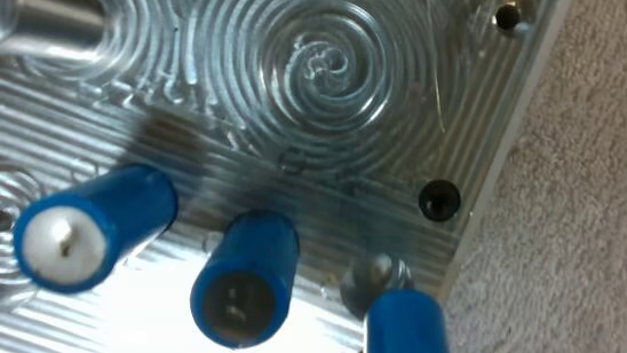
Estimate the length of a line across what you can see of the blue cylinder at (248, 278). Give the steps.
Real span ~ 1.7 cm
Opposite edges: (201, 270), (292, 287)
Span in pixels = sqrt((292 - 201)**2 + (287 - 270)**2) = 93 px
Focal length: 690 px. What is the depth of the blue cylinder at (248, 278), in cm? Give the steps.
Depth = focal length * real span / span in pixels = 690 * 1.7 / 93 = 12.6 cm
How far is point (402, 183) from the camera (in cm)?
17.2
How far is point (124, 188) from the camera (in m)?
0.140
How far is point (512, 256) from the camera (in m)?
0.238
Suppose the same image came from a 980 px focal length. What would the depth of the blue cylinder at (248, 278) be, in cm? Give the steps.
Depth = focal length * real span / span in pixels = 980 * 1.7 / 93 = 17.9 cm
